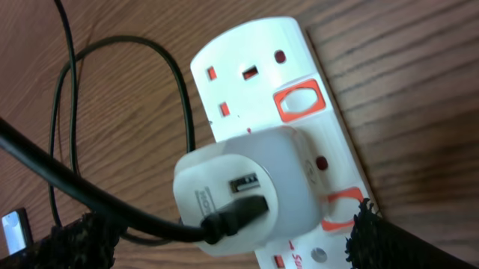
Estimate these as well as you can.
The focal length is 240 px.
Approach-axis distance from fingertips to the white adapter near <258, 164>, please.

Looks like 0.6 cm.

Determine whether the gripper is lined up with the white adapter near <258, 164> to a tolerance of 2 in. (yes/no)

yes

